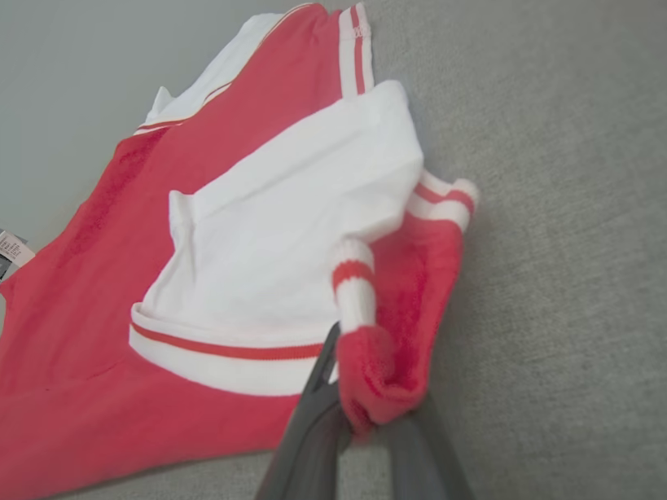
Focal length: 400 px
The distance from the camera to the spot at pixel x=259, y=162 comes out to 17 cm.
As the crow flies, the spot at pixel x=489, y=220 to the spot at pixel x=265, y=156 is 10 cm.
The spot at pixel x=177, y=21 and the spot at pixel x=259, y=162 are 60 cm apart.
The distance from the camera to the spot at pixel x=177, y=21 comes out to 63 cm.
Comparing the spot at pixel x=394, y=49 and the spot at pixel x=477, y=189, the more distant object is the spot at pixel x=394, y=49.
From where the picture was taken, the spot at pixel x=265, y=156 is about 17 cm away.
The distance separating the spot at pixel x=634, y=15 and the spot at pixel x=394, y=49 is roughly 9 cm.
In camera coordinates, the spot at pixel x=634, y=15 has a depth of 11 cm.
